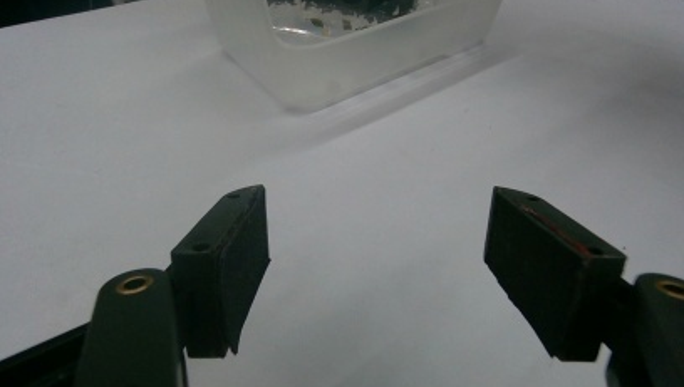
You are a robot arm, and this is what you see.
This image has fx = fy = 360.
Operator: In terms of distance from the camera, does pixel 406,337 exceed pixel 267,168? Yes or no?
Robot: No
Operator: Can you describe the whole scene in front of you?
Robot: My two dark gripper fingers are held open above a plain, pale surface. Beyond them, part of a translucent container with something dark and patchy showing in it can be seen at the top of the view.
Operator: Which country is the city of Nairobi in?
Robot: Nairobi is in Kenya.
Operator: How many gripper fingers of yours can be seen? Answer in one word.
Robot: Two
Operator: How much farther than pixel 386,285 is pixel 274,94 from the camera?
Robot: 9 centimeters
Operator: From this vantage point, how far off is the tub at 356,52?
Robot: 23 centimeters
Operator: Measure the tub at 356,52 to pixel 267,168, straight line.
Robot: 10 centimeters
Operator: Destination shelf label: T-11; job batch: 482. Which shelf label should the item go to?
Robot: The item should go to the shelf labelled T-11.
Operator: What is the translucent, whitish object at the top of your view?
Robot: It is a frosted plastic container, only partly in view.
